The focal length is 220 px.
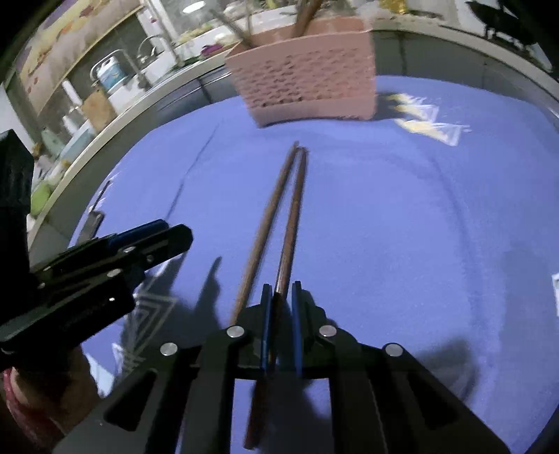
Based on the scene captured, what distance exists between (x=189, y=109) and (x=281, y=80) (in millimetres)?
551

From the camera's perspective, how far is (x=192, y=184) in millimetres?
227

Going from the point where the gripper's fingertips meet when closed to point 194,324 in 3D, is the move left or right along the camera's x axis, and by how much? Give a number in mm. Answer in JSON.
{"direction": "left", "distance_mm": 65}

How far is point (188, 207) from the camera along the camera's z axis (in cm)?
20.6

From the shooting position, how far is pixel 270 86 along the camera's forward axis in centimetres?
19.7

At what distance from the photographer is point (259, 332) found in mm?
82

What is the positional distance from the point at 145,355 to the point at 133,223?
0.567 ft

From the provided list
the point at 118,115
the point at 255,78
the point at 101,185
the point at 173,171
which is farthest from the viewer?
the point at 118,115

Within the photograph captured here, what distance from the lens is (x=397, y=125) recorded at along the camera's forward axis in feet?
0.601

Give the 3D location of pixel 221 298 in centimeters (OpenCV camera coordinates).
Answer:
(-4.3, 4.2, 14.5)

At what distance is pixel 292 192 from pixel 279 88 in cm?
13.1

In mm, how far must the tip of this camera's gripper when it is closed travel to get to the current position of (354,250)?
54

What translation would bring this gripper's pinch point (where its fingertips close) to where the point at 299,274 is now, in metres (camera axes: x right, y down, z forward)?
(0.010, -0.014, 0.007)

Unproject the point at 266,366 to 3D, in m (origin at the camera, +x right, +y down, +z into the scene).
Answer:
(-0.005, 0.045, 0.067)

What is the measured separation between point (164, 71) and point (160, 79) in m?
0.057

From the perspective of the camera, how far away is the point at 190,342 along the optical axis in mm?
134

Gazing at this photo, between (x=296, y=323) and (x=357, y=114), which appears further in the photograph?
(x=357, y=114)

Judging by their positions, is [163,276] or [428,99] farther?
[428,99]

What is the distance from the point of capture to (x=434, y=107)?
0.188 m

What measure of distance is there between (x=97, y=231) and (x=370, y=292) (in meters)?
0.411

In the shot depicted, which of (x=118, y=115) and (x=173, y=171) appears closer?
(x=173, y=171)

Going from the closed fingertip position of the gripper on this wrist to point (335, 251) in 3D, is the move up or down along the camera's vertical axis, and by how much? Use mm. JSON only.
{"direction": "up", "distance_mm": 29}

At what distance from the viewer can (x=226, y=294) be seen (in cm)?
14.6

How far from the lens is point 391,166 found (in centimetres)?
15.7

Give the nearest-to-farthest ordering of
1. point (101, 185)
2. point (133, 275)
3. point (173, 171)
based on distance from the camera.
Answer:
1. point (133, 275)
2. point (173, 171)
3. point (101, 185)

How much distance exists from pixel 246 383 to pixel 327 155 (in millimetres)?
194

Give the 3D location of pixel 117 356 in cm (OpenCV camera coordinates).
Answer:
(-16.9, 12.0, 14.7)
